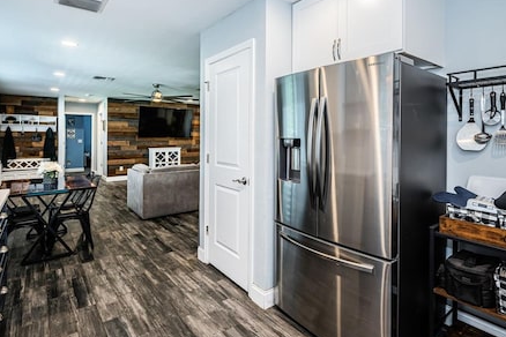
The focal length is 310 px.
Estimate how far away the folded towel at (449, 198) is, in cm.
180.8
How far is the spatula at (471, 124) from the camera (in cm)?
204.3
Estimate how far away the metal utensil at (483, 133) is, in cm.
196.9
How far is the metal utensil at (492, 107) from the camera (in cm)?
194.4
